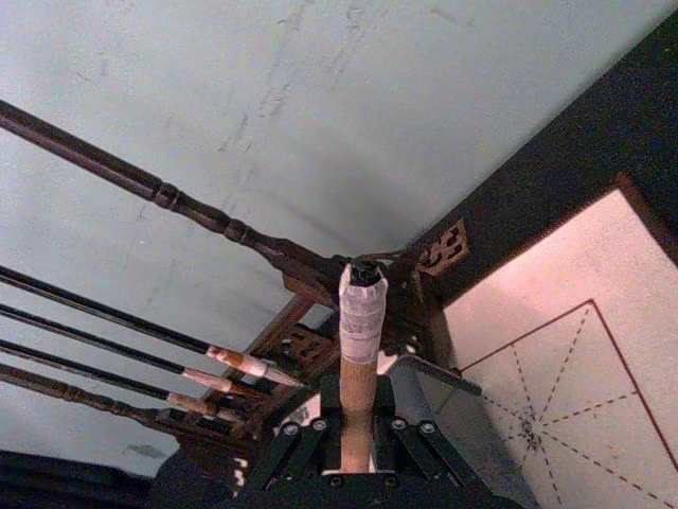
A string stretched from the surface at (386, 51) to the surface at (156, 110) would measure 17.1 centimetres.
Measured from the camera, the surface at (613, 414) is 18.1 centimetres away.
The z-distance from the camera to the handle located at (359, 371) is 14.4 centimetres.
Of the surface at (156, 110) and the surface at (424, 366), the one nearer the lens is the surface at (424, 366).
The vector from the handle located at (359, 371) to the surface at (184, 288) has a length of 35.6 centimetres.
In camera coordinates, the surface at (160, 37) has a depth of 26.9 centimetres.
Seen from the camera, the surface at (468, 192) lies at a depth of 35.1 centimetres.
